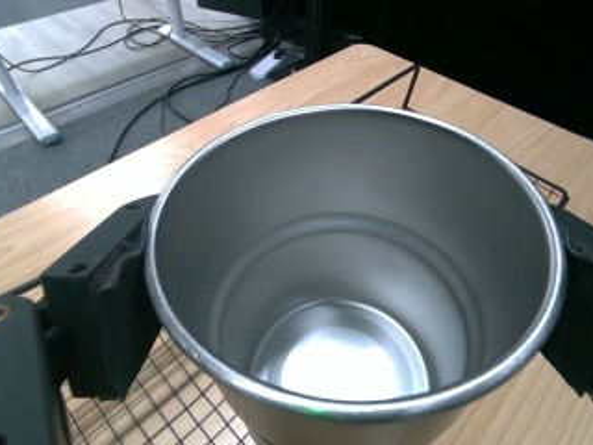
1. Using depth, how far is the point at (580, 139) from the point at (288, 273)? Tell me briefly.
About 1.5 feet.
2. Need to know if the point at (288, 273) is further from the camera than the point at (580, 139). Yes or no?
no
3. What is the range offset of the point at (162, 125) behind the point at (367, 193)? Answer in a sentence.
The gap is 4.7 feet.
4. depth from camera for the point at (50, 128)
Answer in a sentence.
Its depth is about 4.7 feet.
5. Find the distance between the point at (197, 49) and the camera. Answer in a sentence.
I'd say 6.2 feet.
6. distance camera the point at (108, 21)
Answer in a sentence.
Its depth is about 7.0 feet.
